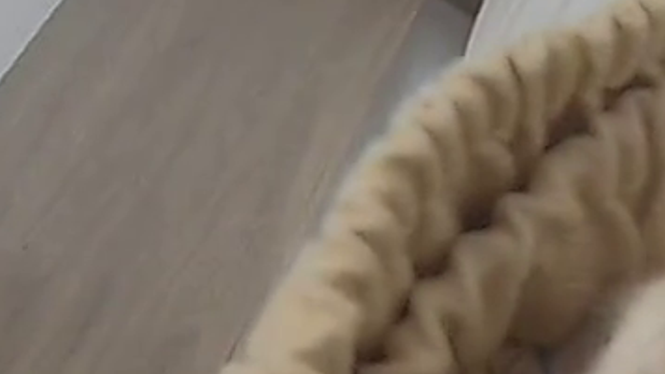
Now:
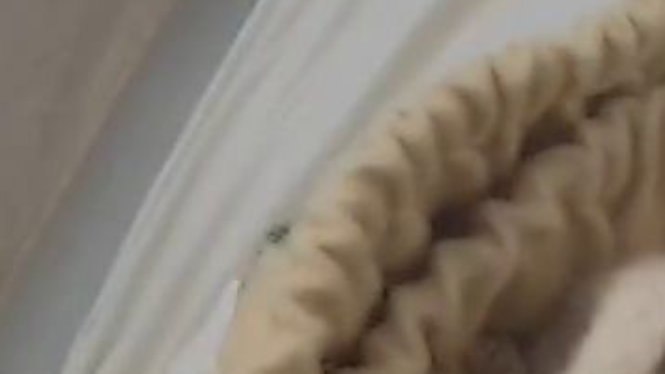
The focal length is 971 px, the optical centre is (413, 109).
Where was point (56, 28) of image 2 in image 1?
[256, 145]
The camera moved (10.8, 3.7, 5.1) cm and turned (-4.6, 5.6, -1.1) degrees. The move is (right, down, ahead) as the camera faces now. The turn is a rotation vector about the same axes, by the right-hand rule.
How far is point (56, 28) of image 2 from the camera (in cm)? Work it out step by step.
Match in image 1: (256, 145)
Lens distortion: too large to triangulate
Estimated depth ~ 105.8 cm
